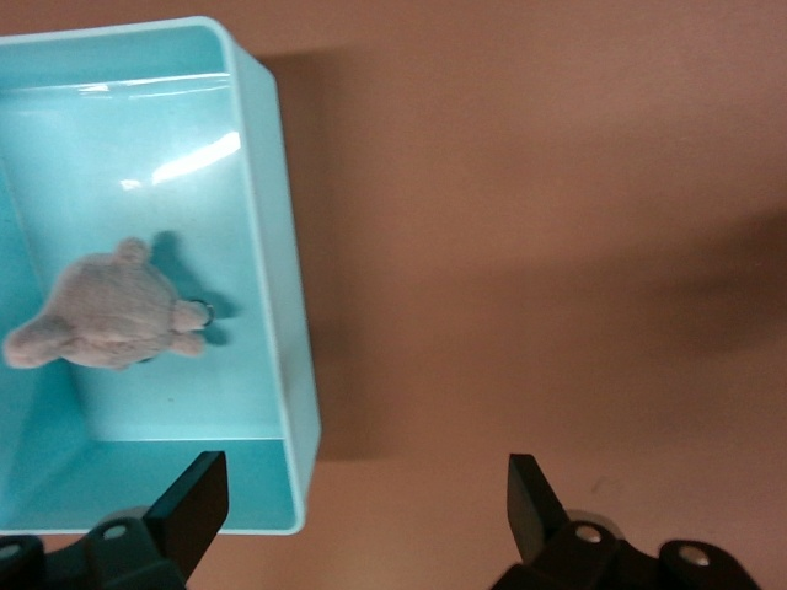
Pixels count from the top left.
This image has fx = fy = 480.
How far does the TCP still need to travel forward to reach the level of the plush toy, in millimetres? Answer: 168 millimetres
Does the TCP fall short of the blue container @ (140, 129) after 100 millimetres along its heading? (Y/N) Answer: Y
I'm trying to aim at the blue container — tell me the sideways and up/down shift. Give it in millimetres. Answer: Left by 178 millimetres; up by 171 millimetres
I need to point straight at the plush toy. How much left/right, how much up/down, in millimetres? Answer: Left by 187 millimetres; up by 39 millimetres
